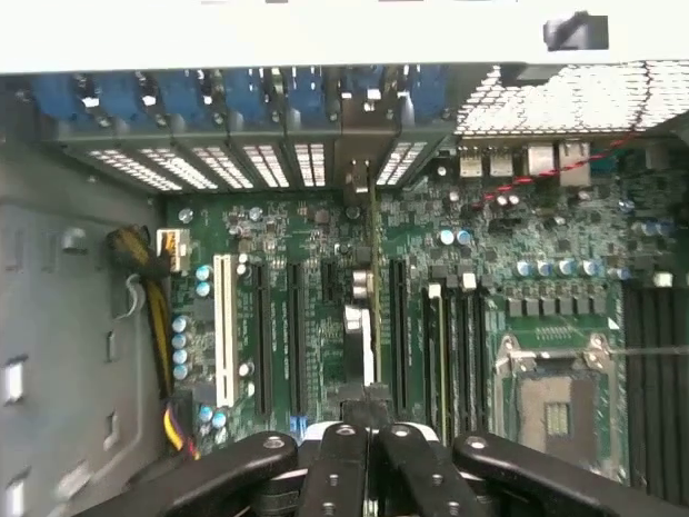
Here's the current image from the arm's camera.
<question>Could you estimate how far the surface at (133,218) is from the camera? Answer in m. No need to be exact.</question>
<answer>0.23 meters</answer>
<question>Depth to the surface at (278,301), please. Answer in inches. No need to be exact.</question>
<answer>10 inches</answer>
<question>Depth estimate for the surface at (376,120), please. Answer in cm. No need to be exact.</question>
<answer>16 centimeters</answer>
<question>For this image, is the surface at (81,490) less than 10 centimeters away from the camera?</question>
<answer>Nope</answer>
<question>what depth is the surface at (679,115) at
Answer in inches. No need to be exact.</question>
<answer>8 inches</answer>
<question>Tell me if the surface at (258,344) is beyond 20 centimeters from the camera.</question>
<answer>Yep</answer>
